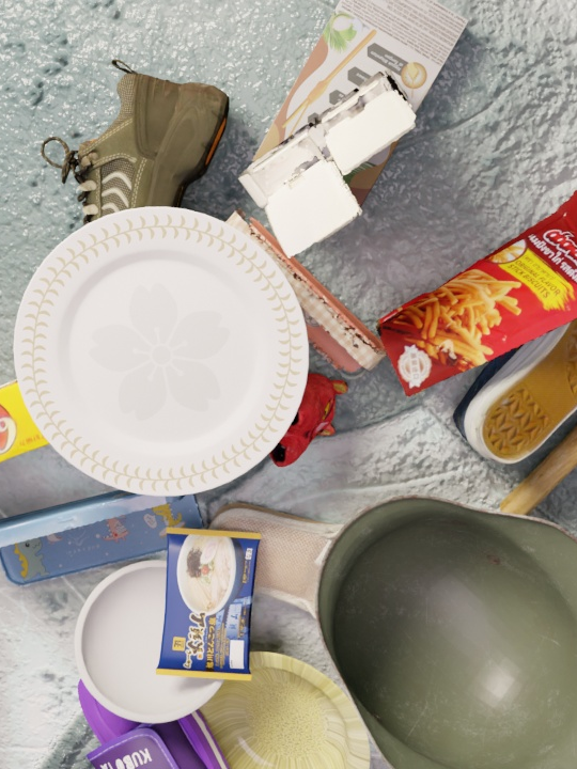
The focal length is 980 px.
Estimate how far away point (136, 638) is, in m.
0.910
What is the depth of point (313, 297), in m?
0.839
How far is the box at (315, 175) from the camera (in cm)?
74.8
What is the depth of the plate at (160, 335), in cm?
81.3
